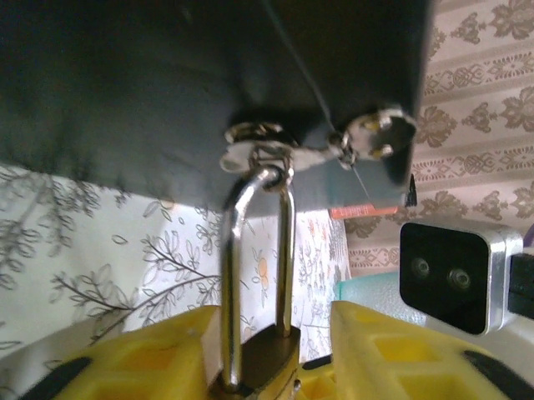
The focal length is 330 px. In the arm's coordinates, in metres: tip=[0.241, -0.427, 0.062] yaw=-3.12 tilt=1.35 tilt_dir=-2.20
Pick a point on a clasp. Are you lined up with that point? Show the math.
Clasp: pixel (259, 146)
Spot straight below the gripper: (153, 324)
Gap right in the picture: about -0.037 m (measured in the arm's xy plane; from this camera angle, the point appears right of the landing spot)
Gap up in the picture: about 0.034 m
Picture right, in the arm's axes = (cos(yaw), sin(yaw)) = (cos(-3.12), sin(-3.12)) = (-1.000, -0.022)
Picture up, in the arm's axes = (-sin(yaw), cos(yaw)) = (0.022, -1.000)
Move = gap right * picture right + gap up * picture up = -0.037 * (-1.000, -0.022) + 0.034 * (0.022, -1.000) = (0.038, -0.033) m
Goal = tip + move = (0.241, -0.427) + (0.038, -0.033) = (0.279, -0.460) m
Distance to move = sqrt(0.038^2 + (-0.033)^2) = 0.050 m
Lined up (within 0.02 m)? 0.050 >= 0.02, so no
